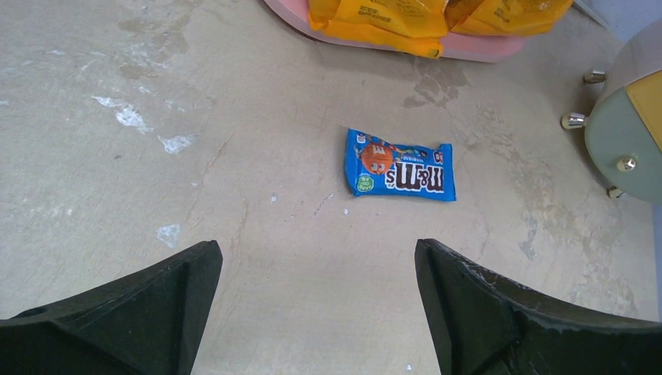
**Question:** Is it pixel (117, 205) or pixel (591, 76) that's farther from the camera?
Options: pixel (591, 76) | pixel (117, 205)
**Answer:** pixel (591, 76)

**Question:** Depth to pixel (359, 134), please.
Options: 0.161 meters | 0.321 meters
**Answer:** 0.321 meters

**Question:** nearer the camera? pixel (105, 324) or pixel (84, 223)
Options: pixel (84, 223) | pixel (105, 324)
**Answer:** pixel (105, 324)

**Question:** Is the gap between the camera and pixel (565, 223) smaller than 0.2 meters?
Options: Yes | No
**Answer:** No

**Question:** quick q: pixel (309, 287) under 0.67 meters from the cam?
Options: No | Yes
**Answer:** Yes

